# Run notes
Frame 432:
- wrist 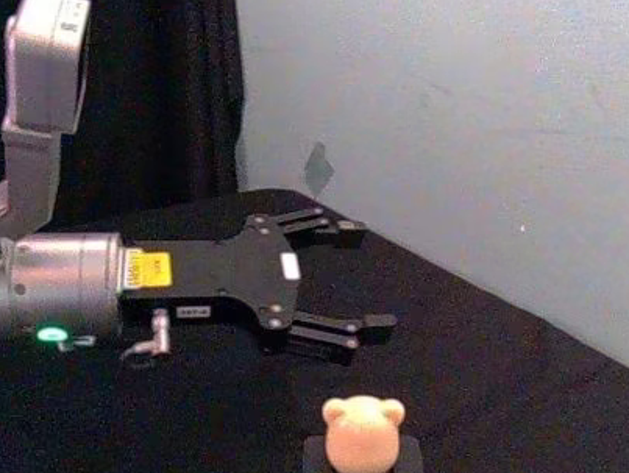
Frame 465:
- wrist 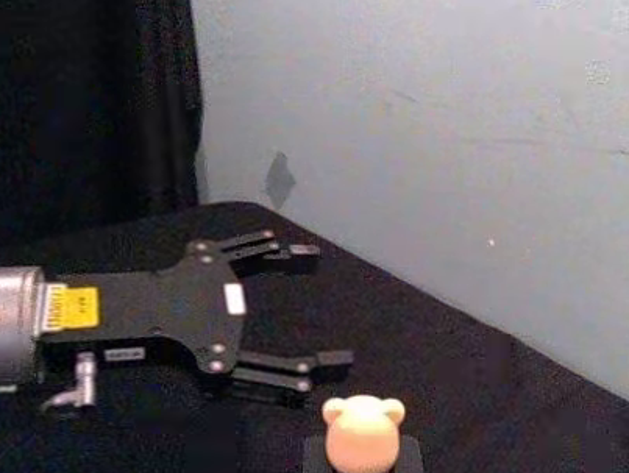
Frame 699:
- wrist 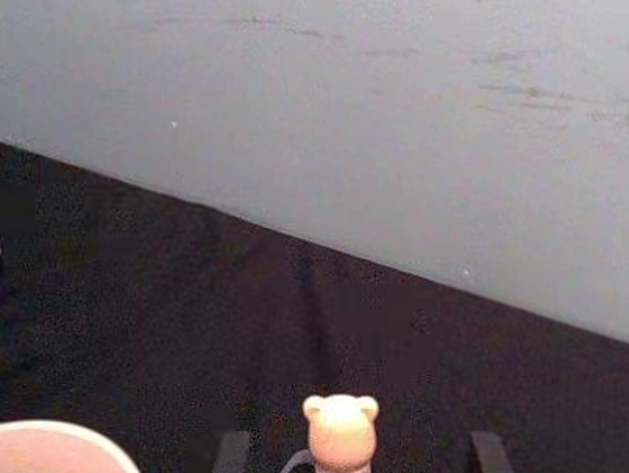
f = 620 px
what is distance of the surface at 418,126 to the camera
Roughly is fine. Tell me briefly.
Estimated at 17 inches.

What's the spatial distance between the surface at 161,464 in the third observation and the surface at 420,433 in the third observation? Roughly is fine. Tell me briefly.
About 6 inches.

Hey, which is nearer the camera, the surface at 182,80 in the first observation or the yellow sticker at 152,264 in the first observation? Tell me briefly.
The yellow sticker at 152,264 in the first observation is closest.

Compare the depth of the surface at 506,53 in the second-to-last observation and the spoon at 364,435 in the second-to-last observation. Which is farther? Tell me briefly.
The surface at 506,53 in the second-to-last observation is deeper.

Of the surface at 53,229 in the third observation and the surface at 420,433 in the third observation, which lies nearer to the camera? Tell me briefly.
Pretty sure it's the surface at 420,433 in the third observation.

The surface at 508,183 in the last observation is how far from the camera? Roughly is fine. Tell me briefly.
Around 17 inches.

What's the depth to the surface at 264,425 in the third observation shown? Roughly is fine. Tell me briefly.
About 14 inches.

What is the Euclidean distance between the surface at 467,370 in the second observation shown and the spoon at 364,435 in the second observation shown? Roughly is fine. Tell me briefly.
Approximately 14 inches.

